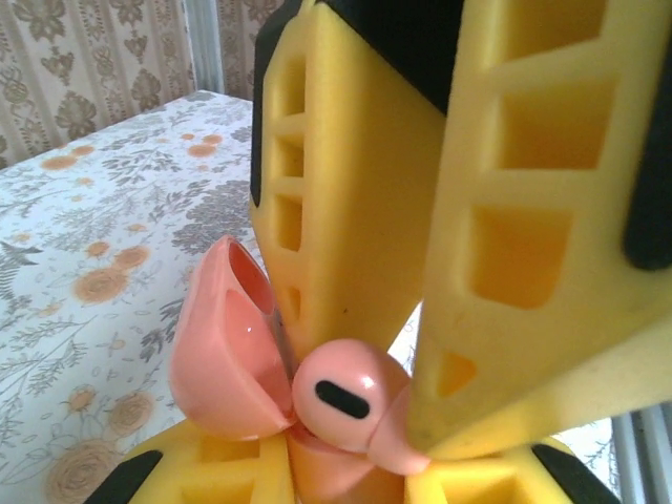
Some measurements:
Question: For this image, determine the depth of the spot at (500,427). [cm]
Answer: 4.4 centimetres

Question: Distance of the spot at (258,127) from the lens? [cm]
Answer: 8.2 centimetres

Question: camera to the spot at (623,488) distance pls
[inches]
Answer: 10.4 inches

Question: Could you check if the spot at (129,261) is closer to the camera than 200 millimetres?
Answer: no

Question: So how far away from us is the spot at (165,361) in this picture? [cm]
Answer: 31.3 centimetres

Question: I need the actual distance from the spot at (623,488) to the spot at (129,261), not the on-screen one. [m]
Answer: 0.438 metres

